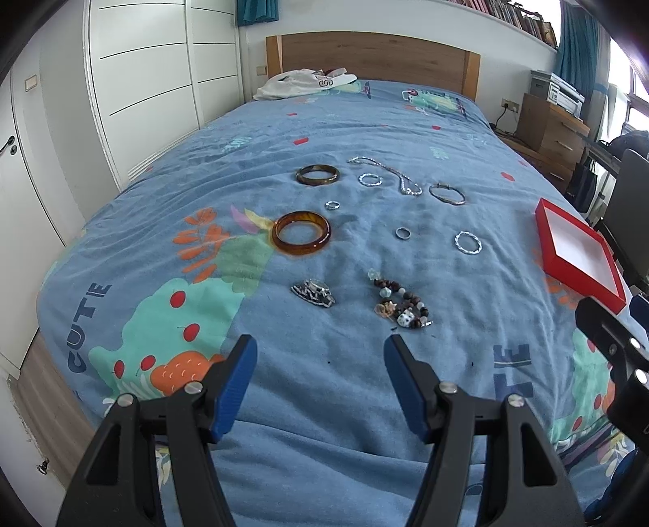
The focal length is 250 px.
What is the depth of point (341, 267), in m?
0.280
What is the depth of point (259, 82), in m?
1.550
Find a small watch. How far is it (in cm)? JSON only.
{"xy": [314, 293], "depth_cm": 26.0}
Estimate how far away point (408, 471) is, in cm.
14.6
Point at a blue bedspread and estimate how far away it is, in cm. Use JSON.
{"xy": [365, 134], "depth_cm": 58.9}
